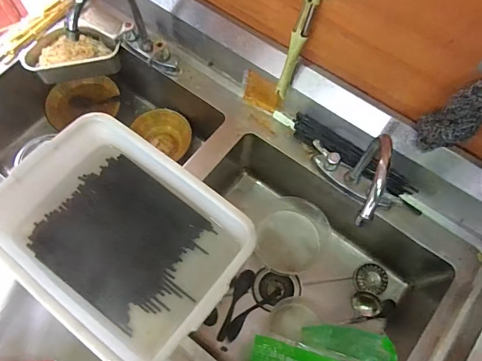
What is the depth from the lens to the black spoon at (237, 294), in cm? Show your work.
Edge pixels: (251, 270), (216, 339)
Physical span across the line of sight ~ 17.7 cm
Span in pixels = sqrt((251 - 216)**2 + (339 - 270)**2) = 77 px
Focal length ~ 360 px
Depth = focal length * physical span / span in pixels = 360 * 17.7 / 77 = 82.8 cm
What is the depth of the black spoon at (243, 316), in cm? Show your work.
Edge pixels: (226, 336), (280, 288)
Physical span across the line of sight ~ 16.5 cm
Span in pixels = sqrt((280 - 226)**2 + (336 - 288)**2) = 72 px
Depth = focal length * physical span / span in pixels = 360 * 16.5 / 72 = 82.5 cm
